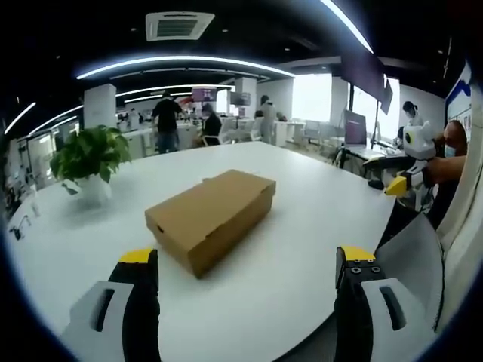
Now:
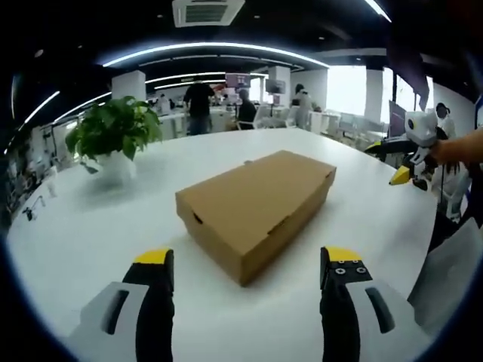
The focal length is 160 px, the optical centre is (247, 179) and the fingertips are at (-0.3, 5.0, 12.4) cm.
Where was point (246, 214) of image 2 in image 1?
[193, 224]
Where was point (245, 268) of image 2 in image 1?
[194, 262]
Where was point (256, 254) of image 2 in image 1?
[200, 251]
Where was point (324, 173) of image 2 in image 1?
[261, 188]
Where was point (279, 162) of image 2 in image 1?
[228, 180]
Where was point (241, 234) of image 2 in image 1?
[188, 237]
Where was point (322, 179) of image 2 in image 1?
[257, 194]
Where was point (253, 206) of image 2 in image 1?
[199, 218]
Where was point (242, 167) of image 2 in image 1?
[200, 185]
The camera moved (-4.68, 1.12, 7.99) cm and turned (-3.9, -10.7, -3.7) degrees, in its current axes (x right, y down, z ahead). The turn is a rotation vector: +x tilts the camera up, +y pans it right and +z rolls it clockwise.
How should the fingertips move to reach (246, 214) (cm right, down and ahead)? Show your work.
In image 1: (193, 224)
Lens distortion: too large to triangulate
Depth by eye: about 19.4 cm
Right of the camera = (x - centre x) * depth / focal length = (246 - 247) * 19.4 / 160 = -0.1 cm
Down from the camera = (y - centre y) * depth / focal length = (214 - 179) * 19.4 / 160 = 4.2 cm
Offset = (right, down, depth) - fingertips = (-0.1, 4.2, 19.4) - (-0.3, 5.0, 12.4) = (0.2, -0.8, 7.0) cm
Between the fingers? no
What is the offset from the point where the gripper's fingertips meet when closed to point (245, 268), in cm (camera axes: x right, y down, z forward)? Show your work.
In image 1: (194, 262)
Lens distortion: too large to triangulate
Depth by eye: about 15.9 cm
Right of the camera: about -0.2 cm
Down from the camera: about 9.9 cm
Offset = (right, down, depth) - fingertips = (-0.2, 9.9, 15.9) - (-0.3, 5.0, 12.4) = (0.1, 4.9, 3.5) cm
Between the fingers? no
